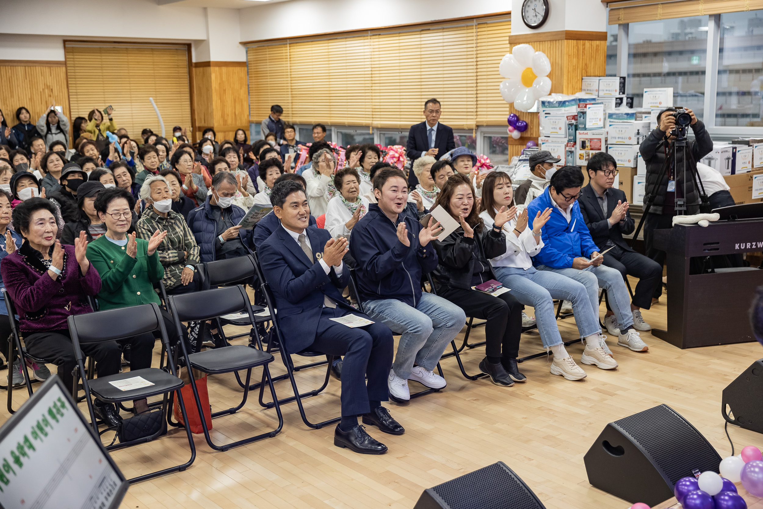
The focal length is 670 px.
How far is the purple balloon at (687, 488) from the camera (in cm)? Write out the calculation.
Endpoints: (674, 495), (697, 479)
Real size: about 9.2 cm
Size in the image = sqrt((697 - 674)^2 + (495 - 479)^2) = 28 px
Depth = focal length * real size / size in the image = 670 * 9.2 / 28 = 220.1 cm
